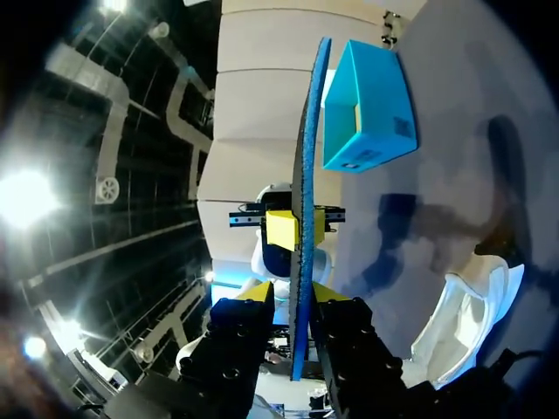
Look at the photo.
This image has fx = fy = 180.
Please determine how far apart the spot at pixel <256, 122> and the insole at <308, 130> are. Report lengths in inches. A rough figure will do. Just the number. 76
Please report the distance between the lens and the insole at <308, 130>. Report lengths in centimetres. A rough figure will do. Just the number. 9
